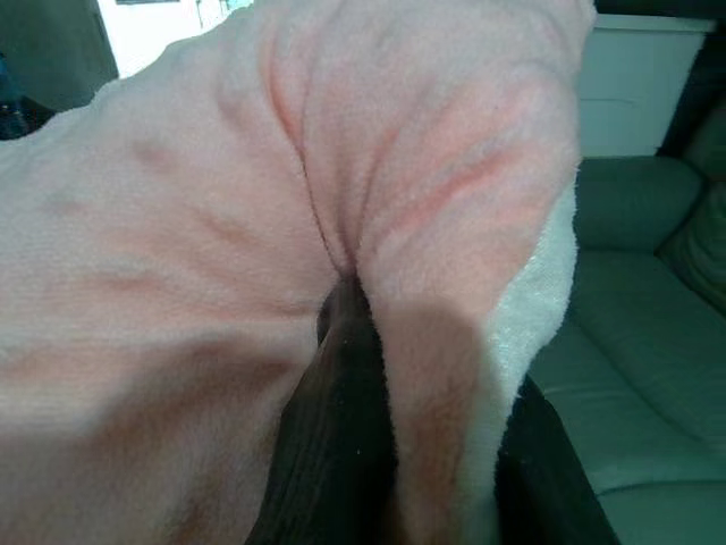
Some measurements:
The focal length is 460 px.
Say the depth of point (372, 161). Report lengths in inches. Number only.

3.5

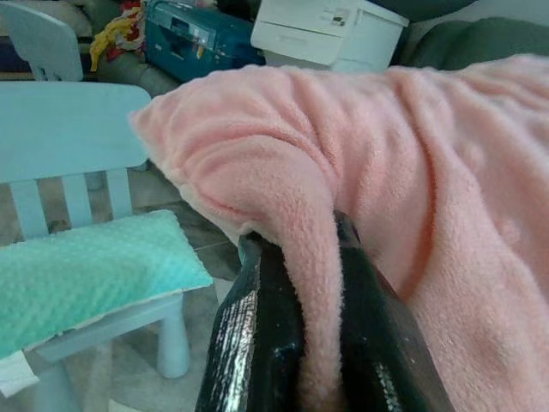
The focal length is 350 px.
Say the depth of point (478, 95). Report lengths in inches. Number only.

5.2

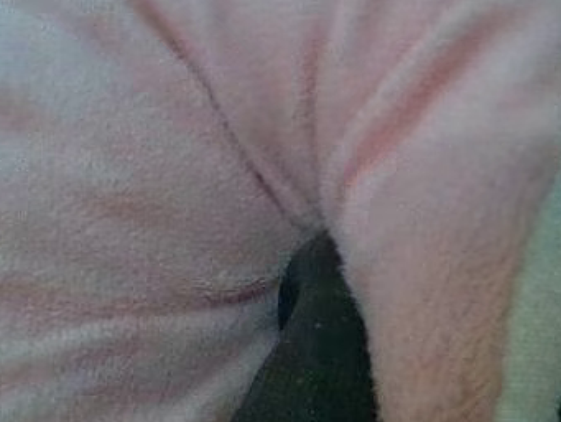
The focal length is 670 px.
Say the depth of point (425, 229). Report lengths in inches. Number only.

2.6

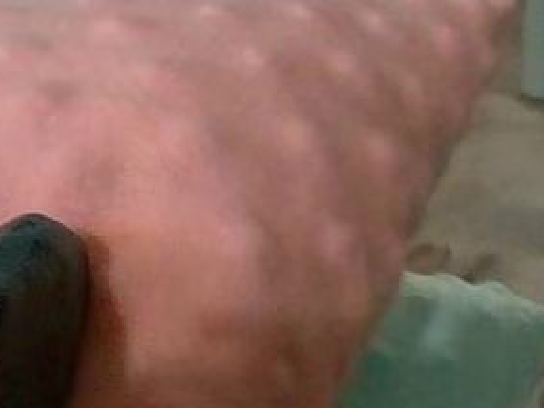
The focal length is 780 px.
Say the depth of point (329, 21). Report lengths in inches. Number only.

7.4

